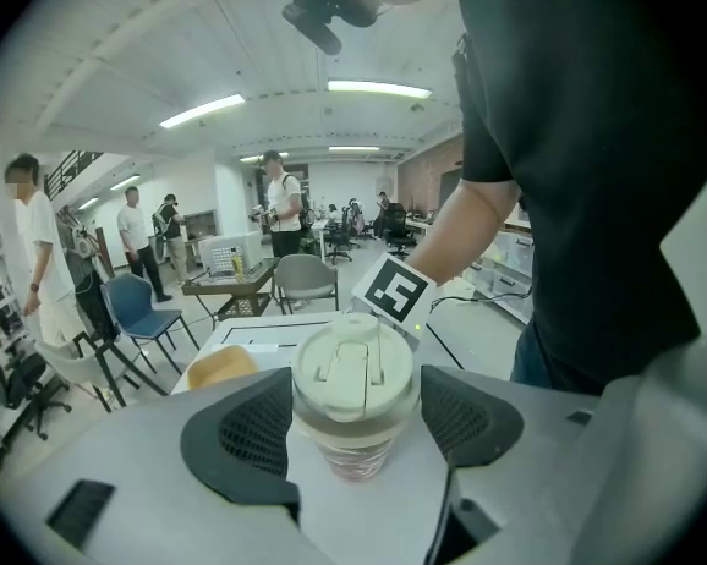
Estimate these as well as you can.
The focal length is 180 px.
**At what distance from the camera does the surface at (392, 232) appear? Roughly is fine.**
157 in

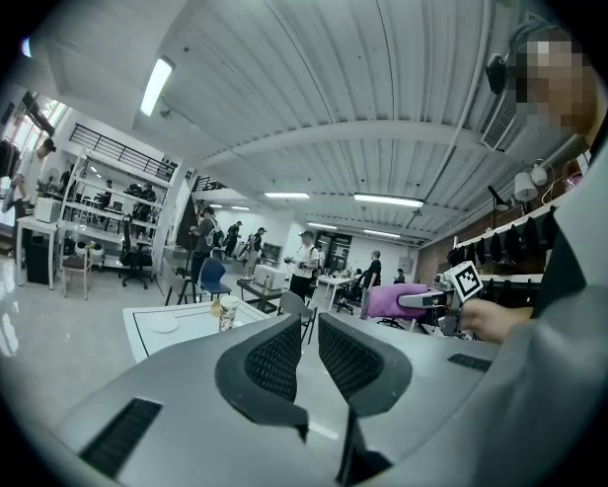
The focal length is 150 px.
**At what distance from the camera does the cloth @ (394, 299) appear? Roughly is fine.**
12 in

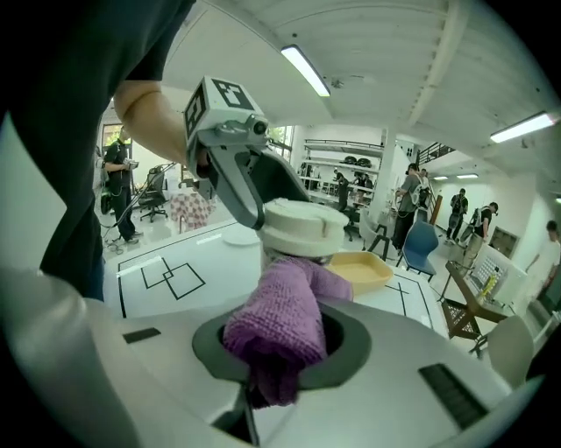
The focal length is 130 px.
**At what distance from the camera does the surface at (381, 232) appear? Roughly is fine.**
59 in

